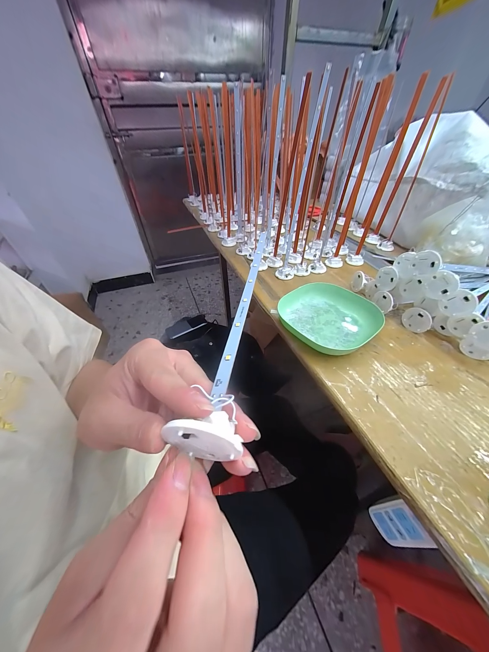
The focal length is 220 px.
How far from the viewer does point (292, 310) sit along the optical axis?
0.362 meters

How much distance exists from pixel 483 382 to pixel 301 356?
22.8cm

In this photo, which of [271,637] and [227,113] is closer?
[227,113]

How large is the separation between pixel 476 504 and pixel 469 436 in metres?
0.065

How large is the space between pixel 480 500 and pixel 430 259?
270 mm

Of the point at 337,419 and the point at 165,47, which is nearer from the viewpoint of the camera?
the point at 337,419

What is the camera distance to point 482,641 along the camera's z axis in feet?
1.138

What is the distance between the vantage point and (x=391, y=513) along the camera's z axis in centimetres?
31.9

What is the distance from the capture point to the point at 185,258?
213.9 cm

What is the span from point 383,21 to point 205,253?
1.607 metres

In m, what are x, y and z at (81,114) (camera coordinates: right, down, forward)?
(-0.799, -1.036, 1.060)

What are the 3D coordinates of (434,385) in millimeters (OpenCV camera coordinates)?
(240, 75, 273)

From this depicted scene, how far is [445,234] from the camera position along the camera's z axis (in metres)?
0.428

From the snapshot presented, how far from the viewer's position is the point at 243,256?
1.765 feet

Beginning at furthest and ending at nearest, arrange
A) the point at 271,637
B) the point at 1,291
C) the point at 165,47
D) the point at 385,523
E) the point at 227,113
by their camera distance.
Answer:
the point at 165,47 > the point at 271,637 > the point at 227,113 > the point at 385,523 > the point at 1,291

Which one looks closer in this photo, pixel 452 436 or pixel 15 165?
pixel 452 436

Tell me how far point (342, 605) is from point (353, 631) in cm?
4.8

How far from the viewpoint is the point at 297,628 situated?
0.602 metres

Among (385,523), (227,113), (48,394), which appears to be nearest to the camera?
(48,394)

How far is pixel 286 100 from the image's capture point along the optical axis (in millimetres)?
570

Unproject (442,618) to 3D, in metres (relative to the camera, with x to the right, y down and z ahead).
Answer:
(0.375, 0.553, 0.409)

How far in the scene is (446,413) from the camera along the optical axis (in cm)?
24.6

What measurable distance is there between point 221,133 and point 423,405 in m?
0.732
